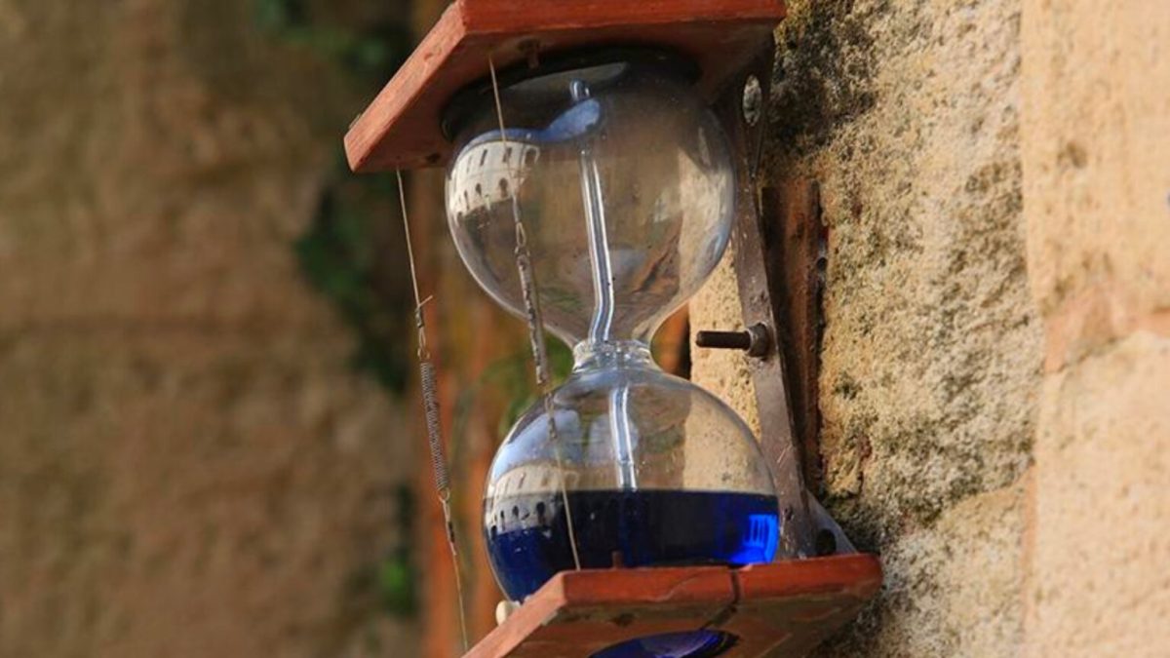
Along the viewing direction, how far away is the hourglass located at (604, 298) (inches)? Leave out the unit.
50.2
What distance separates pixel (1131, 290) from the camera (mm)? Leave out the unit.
1113
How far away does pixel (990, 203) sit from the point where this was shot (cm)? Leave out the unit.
120.7
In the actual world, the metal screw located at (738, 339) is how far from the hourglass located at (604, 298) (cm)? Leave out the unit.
9.2
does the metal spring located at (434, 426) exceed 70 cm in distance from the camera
Yes
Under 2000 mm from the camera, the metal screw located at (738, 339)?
Yes
